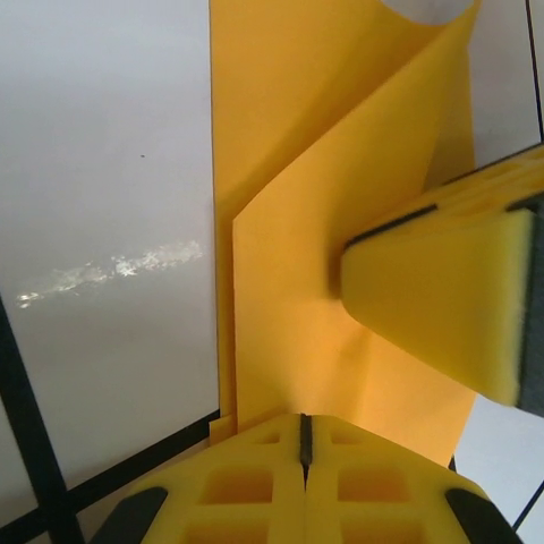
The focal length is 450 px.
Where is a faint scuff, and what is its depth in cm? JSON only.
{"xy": [169, 255], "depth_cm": 7.9}
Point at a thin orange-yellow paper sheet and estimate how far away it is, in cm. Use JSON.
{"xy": [342, 96], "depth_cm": 10.7}
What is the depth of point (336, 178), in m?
0.10
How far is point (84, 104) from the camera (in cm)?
6.9
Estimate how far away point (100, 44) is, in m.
0.07
